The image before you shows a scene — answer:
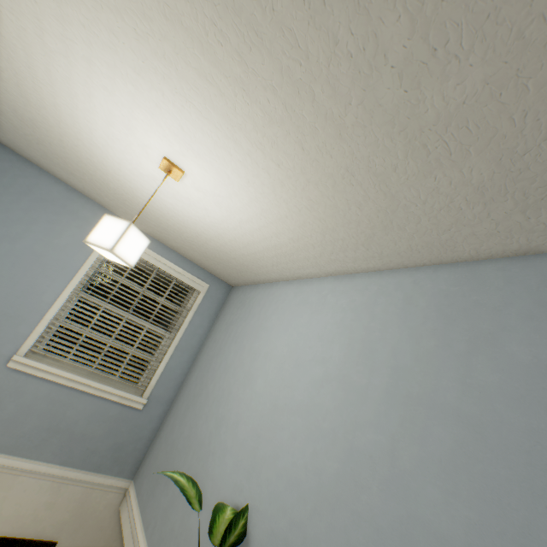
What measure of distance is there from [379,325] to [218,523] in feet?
4.63

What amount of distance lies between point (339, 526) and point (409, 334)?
0.94 metres

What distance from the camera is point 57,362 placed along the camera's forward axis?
109 inches

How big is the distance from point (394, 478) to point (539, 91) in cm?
143

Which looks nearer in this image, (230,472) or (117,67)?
(117,67)

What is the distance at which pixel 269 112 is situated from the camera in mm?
1119

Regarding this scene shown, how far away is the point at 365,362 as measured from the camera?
5.11ft

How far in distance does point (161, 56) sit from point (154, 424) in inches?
135

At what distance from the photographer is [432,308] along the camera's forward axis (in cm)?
142

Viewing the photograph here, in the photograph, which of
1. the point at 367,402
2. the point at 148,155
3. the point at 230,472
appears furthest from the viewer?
the point at 230,472

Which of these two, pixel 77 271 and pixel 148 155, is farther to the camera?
pixel 77 271

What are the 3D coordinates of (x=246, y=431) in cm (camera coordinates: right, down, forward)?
(-20, 116, 201)

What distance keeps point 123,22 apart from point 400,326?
1839 millimetres

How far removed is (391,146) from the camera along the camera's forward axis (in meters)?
1.03

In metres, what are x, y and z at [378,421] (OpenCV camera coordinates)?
(0.51, 0.72, 1.33)

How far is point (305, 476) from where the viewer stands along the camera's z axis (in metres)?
1.46

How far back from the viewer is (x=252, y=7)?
824 millimetres

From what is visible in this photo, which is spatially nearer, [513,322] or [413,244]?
[513,322]

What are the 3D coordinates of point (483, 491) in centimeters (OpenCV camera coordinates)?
(72, 75, 94)

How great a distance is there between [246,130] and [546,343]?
1479 millimetres

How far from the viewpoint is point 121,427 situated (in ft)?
9.72

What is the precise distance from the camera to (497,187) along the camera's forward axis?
100 centimetres

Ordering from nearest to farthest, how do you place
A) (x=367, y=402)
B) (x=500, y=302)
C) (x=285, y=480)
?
(x=500, y=302)
(x=367, y=402)
(x=285, y=480)
